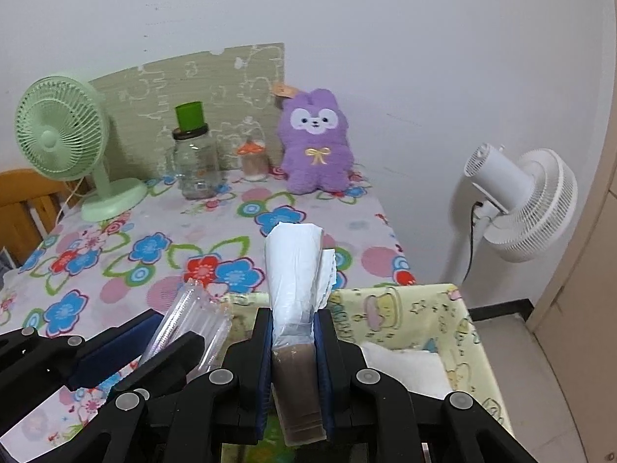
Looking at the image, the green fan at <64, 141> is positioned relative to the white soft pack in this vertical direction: up.
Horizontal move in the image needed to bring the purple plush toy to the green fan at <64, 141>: left.
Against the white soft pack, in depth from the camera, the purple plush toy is farther.
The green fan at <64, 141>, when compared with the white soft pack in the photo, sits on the left.
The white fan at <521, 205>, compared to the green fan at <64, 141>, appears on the right side in the image.
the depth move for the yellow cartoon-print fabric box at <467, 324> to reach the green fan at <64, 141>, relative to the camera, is farther
